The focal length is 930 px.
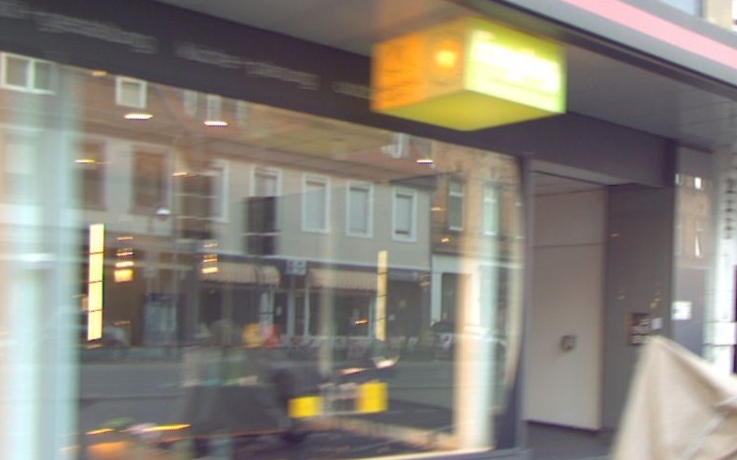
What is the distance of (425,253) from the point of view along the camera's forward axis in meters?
14.4

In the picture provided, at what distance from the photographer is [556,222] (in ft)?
40.6

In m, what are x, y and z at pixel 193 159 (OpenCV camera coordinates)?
(-1.94, -0.74, 10.49)

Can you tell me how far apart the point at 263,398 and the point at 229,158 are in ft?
8.59

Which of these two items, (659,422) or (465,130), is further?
(465,130)

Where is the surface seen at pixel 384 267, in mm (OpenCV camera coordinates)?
(263, 582, 15120)

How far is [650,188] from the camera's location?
36.2ft

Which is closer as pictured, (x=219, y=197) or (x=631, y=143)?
(x=631, y=143)

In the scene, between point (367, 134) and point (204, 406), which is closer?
point (367, 134)

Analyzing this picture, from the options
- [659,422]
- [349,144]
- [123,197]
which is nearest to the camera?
[659,422]

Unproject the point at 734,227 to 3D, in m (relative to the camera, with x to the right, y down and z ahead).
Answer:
(4.45, -0.02, 11.40)

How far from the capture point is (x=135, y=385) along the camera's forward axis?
9.32m

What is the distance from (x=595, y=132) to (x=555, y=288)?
3.14m

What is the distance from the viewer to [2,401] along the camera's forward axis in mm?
6088

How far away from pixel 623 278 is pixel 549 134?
103 inches

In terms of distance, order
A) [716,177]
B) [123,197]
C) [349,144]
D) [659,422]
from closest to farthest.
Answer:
[659,422]
[349,144]
[716,177]
[123,197]

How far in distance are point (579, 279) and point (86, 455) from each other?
6.89 metres

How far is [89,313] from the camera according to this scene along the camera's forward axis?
11785 mm

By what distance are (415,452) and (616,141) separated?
4096 millimetres

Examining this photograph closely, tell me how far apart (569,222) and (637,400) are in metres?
6.73

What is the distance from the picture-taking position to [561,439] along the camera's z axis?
35.7ft

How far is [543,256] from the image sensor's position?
12.7 meters

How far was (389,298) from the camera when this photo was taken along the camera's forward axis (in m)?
15.0
